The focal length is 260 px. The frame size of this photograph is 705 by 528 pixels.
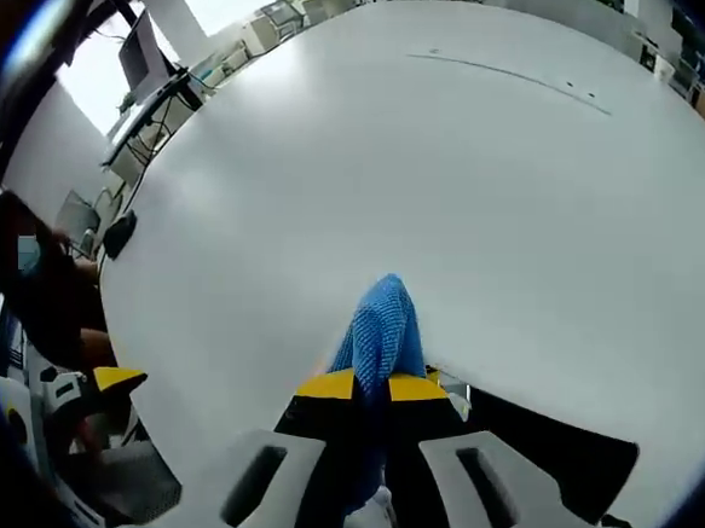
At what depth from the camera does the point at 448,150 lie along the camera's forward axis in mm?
183

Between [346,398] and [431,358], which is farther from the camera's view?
[431,358]

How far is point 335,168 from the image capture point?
0.21m

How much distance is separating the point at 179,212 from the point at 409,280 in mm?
290

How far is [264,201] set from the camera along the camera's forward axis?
0.712 ft

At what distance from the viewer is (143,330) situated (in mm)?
209

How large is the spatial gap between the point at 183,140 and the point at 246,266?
1.357 ft

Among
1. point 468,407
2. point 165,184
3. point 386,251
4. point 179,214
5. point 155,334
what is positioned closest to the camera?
point 468,407

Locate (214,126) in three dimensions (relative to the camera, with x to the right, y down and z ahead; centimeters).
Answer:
(-24.3, -23.9, 35.1)

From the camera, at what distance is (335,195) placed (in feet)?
0.64

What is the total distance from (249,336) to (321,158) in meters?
0.16

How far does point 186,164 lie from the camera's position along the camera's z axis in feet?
1.05

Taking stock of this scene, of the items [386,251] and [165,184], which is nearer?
[386,251]

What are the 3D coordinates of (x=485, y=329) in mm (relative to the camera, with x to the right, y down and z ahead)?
(75, 38, 128)

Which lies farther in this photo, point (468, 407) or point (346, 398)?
point (468, 407)

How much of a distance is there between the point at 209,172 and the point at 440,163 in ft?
0.91

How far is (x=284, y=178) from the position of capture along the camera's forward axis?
22.1 cm

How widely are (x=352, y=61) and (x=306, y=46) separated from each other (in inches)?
9.46

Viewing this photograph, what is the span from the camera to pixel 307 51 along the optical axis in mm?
393

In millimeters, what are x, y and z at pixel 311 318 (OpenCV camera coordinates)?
(-27, 35, 161)

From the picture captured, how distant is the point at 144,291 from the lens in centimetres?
23.3

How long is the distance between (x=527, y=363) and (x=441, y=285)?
7.2cm

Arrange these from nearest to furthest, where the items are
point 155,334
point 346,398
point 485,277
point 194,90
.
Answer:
1. point 346,398
2. point 485,277
3. point 155,334
4. point 194,90
